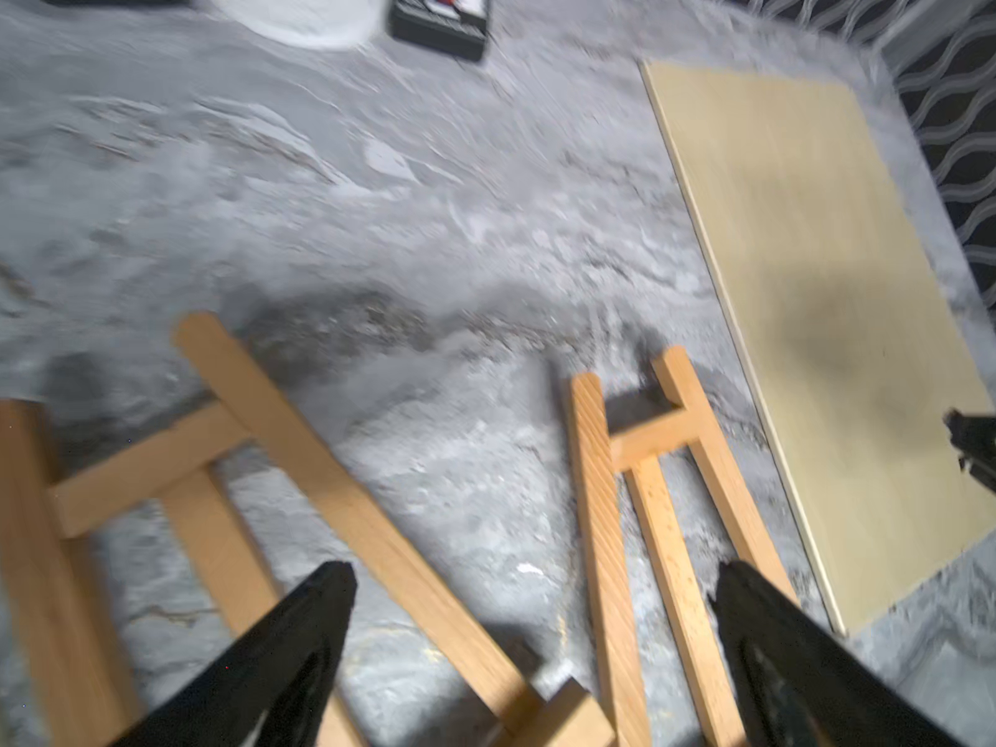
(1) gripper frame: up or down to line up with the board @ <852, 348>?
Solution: down
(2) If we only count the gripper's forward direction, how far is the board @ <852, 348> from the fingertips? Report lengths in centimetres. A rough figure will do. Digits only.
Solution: 28
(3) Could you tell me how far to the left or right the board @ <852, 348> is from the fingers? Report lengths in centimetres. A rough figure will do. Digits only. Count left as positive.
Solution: -28
